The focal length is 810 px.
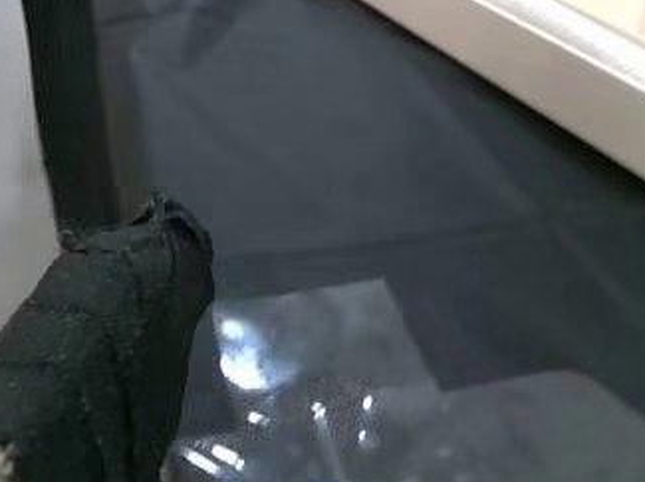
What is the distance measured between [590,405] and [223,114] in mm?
191

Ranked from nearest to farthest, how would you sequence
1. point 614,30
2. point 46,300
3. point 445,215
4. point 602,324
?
1. point 46,300
2. point 602,324
3. point 445,215
4. point 614,30

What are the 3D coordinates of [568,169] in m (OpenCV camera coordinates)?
(0.100, -0.029, 0.319)

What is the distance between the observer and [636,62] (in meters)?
0.320

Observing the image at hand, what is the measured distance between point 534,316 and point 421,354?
41 millimetres

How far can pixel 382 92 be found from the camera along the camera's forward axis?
36.2cm

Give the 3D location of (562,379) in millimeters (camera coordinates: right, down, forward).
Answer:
(67, 39, 225)

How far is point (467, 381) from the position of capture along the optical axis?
223 mm

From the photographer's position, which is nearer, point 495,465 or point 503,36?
point 495,465

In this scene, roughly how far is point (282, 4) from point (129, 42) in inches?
3.66

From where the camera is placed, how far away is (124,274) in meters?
0.083

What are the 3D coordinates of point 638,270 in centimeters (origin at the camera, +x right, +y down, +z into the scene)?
(10.7, 1.0, 26.6)

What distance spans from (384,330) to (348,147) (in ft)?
0.341

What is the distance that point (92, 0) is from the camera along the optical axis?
0.433 metres

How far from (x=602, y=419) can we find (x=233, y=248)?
12.3 centimetres

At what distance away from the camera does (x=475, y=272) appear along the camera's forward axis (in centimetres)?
26.2

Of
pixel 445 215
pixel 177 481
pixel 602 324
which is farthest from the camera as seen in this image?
pixel 445 215

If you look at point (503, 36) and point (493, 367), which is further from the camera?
point (503, 36)

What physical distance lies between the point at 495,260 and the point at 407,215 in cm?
3.7

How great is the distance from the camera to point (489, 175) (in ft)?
1.020

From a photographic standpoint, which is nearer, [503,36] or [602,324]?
[602,324]

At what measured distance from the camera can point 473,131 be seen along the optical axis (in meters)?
0.339

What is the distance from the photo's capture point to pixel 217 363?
0.225 m
